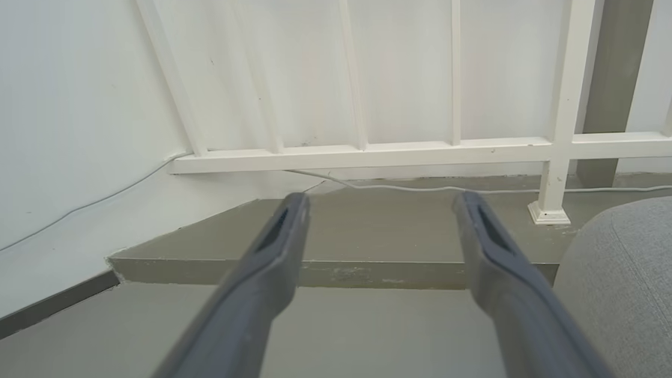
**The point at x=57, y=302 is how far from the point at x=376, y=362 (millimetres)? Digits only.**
763

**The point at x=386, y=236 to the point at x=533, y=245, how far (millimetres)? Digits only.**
303

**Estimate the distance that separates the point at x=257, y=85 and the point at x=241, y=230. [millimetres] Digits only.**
370

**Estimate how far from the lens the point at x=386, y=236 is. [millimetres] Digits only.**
818

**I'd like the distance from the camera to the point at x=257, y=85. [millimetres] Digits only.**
768

